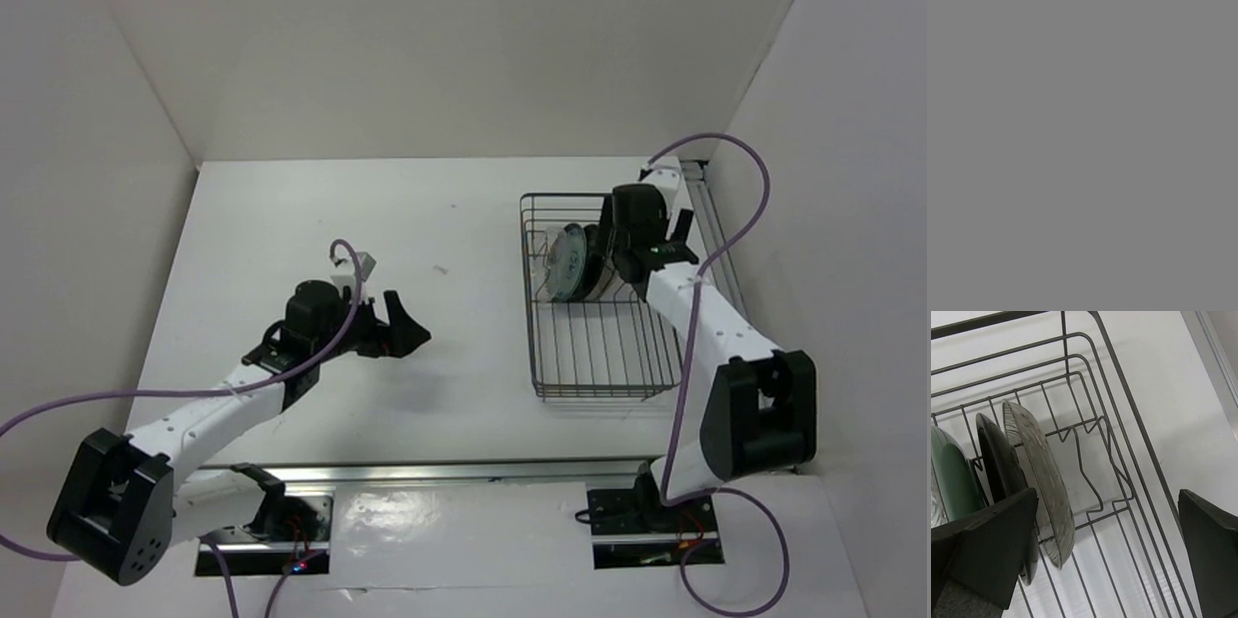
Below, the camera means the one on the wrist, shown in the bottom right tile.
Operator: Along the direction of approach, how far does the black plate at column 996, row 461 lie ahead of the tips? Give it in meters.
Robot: 0.024
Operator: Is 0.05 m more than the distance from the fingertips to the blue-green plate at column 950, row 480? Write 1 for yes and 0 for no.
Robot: 0
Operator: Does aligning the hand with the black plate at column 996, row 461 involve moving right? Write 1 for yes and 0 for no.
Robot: 0
